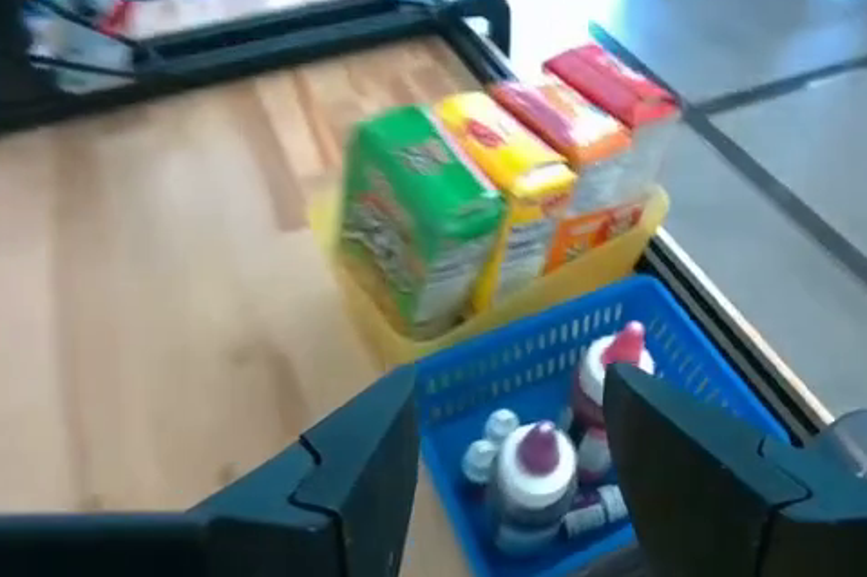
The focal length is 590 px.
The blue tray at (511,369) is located 209 mm from the end effector's fingertips.
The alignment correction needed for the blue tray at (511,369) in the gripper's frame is 12 mm to the right and 93 mm down.
